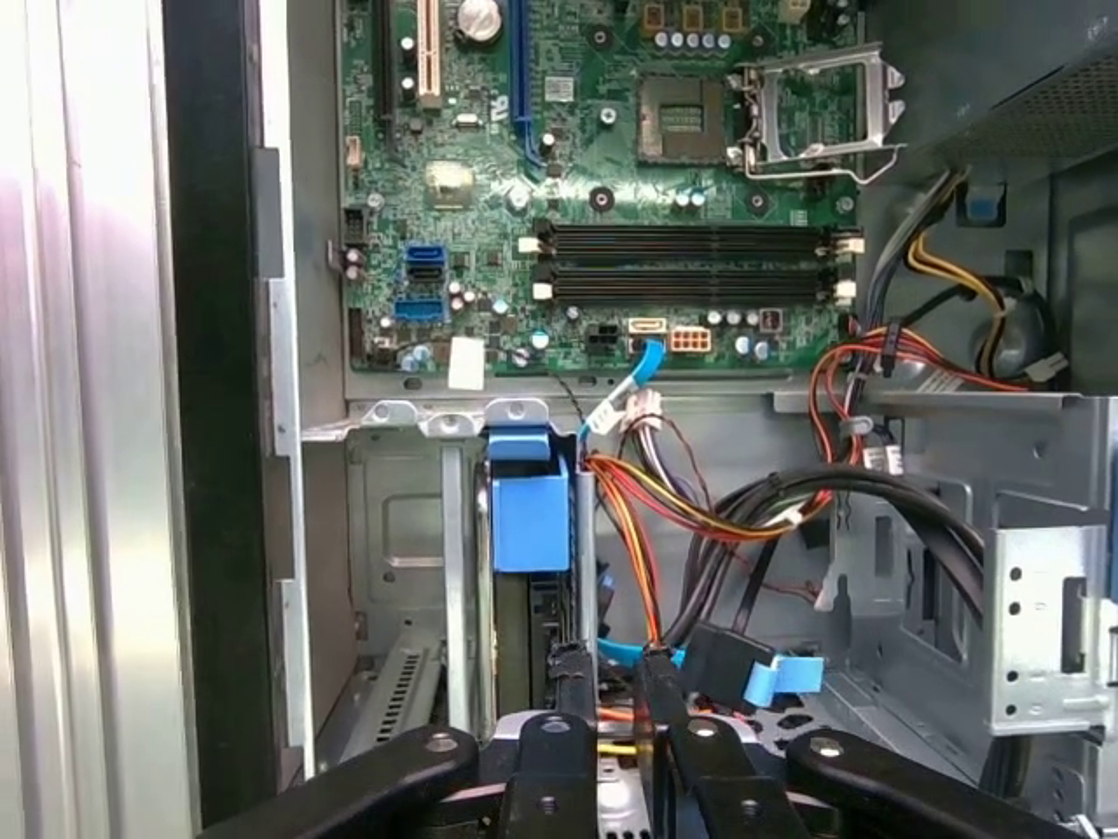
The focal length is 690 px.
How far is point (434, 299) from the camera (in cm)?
32.0
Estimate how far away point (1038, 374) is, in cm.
34.6
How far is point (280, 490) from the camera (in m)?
0.177
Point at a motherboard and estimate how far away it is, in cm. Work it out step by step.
Location: (552, 208)
Edge pixels: (343, 187), (855, 187)
Apparent size = 855 − 343 = 512 px
True size ≈ 24.6 cm
Depth = focal length × true size / apparent size = 690 × 24.6 / 512 = 33.2 cm
